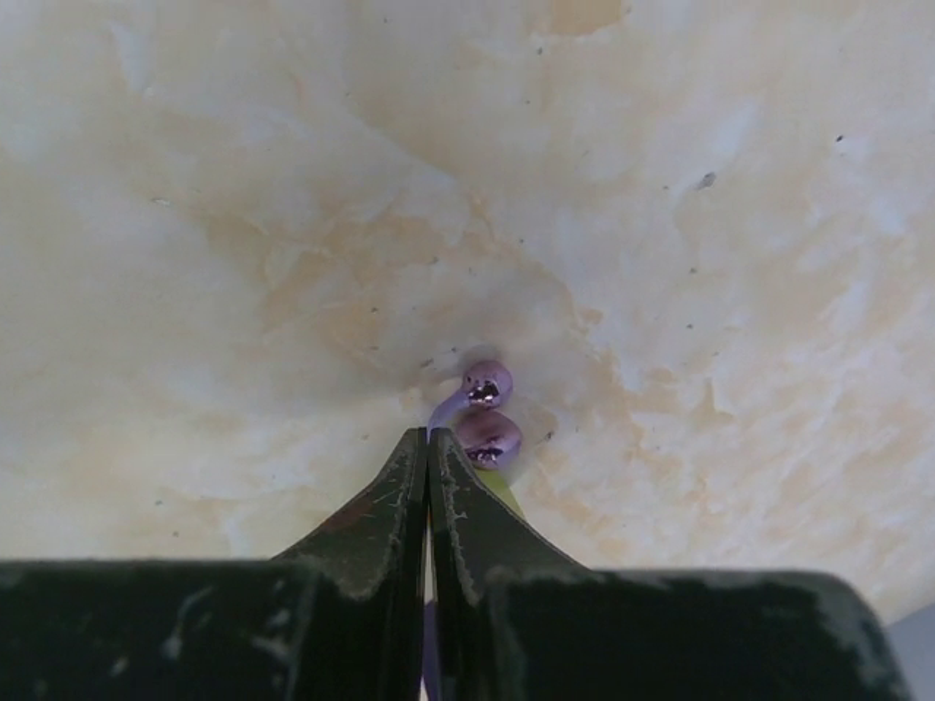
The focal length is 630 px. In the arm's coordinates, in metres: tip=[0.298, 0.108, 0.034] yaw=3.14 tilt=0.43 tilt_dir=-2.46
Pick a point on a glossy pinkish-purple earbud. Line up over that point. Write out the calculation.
Glossy pinkish-purple earbud: at (490, 437)
Where the gripper would land: (403, 392)
Gap right in the image ≈ 0.023 m
Gap up in the image ≈ -0.018 m
Image right, in the arm's axes = (cos(yaw), sin(yaw)) = (cos(3.14), sin(3.14)) = (-1.000, 0.002)
Image up, in the arm's axes = (-sin(yaw), cos(yaw)) = (-0.002, -1.000)
Move = gap right × image right + gap up × image up = 0.023 × (-1.000, 0.002) + (-0.018) × (-0.002, -1.000) = (-0.023, 0.018) m
Target = tip + move = (0.298, 0.108) + (-0.023, 0.018) = (0.275, 0.126) m
Distance to move = √((-0.023)² + 0.018²) = 0.029 m
Lined up to begin with (within 0.02 m)? 0.029 ≥ 0.02, so no
